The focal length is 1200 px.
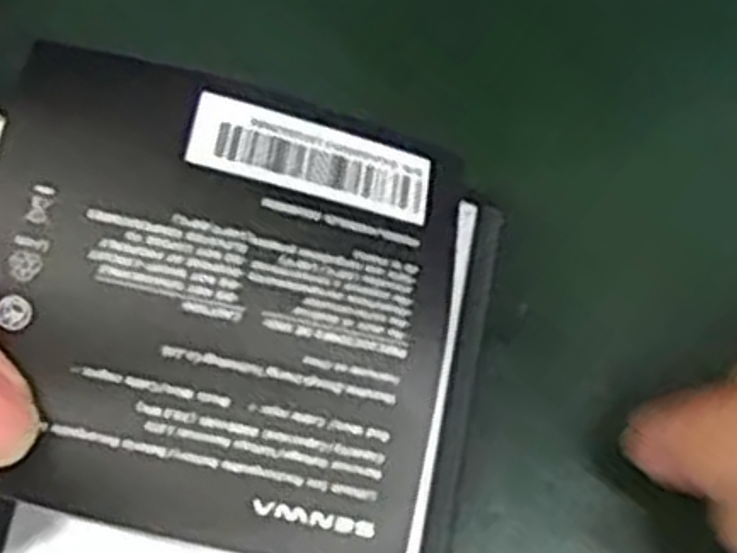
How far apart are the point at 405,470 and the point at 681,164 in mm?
123

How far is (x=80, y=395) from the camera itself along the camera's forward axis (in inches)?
7.66

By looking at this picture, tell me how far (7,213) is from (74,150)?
0.049 feet

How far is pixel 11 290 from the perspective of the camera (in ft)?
0.635

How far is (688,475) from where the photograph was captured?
189 mm

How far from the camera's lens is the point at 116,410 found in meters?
0.195

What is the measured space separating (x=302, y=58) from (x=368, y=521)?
14.0 centimetres

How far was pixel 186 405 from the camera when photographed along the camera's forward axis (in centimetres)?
19.6

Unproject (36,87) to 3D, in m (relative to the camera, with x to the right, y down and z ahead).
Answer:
(-0.056, -0.032, 0.203)

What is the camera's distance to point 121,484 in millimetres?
193

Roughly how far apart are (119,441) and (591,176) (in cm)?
14.2

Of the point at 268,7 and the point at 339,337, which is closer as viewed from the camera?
the point at 339,337

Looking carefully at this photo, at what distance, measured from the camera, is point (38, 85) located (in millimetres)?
204

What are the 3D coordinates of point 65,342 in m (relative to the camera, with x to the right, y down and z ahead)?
(-0.049, 0.011, 0.195)

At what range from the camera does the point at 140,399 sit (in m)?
0.196

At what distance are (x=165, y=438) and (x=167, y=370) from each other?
11 millimetres

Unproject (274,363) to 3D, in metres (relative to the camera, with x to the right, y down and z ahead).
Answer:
(-0.015, 0.014, 0.197)

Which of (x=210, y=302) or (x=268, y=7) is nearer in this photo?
(x=210, y=302)

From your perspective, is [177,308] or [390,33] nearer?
[177,308]

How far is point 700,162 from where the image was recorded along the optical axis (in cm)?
28.0
